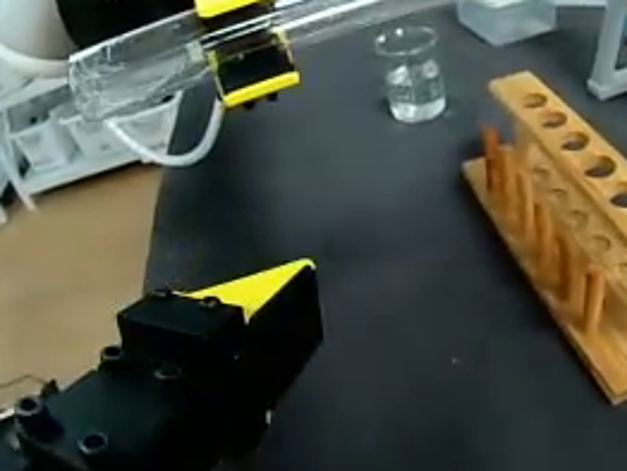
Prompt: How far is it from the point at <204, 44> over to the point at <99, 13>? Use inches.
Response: about 4.7 inches

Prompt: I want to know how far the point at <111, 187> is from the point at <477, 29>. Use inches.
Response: about 76.5 inches

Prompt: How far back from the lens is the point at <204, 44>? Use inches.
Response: about 4.9 inches

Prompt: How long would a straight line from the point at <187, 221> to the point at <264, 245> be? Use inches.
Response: about 4.1 inches

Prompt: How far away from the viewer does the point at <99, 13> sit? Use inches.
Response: about 8.0 inches

